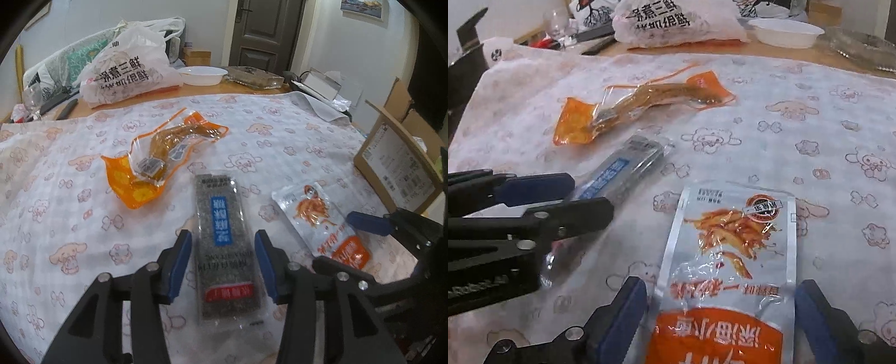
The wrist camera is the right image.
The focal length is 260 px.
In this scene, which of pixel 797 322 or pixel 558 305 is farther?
pixel 558 305

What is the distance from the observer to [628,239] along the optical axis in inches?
6.07

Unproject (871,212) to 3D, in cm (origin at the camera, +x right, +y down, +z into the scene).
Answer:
(12.8, 1.6, 13.5)

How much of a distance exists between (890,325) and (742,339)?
0.264ft

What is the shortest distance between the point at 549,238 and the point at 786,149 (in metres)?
0.17

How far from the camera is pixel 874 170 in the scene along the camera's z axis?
161 millimetres

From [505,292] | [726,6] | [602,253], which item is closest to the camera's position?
[505,292]

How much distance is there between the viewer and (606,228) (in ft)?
0.54

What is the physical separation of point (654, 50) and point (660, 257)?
0.41 meters

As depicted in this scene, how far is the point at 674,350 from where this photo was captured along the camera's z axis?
99 millimetres

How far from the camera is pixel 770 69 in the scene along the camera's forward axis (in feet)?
1.04

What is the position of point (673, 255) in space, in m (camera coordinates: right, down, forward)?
(0.000, 0.039, 0.136)

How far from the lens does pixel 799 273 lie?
0.12 meters

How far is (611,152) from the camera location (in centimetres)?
22.2

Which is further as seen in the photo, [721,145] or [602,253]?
[721,145]

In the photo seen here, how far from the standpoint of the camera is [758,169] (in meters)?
0.18

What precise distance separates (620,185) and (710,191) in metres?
0.06

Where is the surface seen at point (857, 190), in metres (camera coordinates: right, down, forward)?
(0.126, 0.002, 0.150)

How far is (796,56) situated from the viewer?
0.36 metres

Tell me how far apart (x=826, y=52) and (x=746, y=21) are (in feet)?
0.55

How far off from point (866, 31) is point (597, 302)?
73.23 inches

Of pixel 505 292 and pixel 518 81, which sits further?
pixel 518 81

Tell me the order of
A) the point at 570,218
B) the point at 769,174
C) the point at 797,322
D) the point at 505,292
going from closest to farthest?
the point at 505,292
the point at 797,322
the point at 570,218
the point at 769,174
